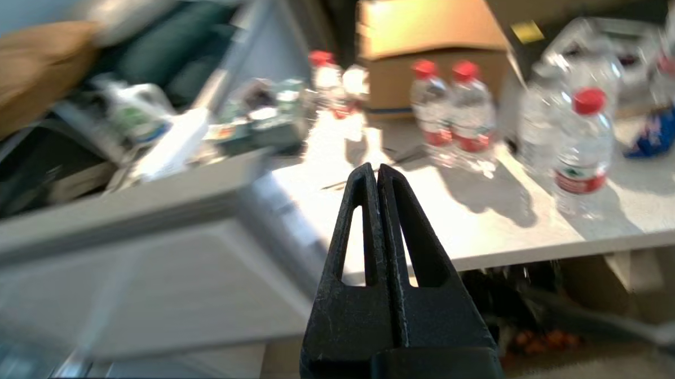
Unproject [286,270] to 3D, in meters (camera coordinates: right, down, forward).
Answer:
(-0.063, 0.100, 0.448)

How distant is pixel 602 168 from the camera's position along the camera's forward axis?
1.628 ft

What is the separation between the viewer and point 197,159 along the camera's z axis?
880mm

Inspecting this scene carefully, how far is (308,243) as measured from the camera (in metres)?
0.477

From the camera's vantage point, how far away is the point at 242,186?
14.40 inches

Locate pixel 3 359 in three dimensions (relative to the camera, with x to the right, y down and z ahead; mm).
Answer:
(-600, 305, 665)

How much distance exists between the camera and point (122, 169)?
1080 mm

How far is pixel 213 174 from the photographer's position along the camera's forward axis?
39.8 centimetres

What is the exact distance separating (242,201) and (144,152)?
2.921 ft

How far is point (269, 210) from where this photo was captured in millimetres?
406

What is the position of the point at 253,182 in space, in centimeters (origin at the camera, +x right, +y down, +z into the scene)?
(-8.7, -0.7, 38.0)

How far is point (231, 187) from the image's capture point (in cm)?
36.6

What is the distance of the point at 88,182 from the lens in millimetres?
1026
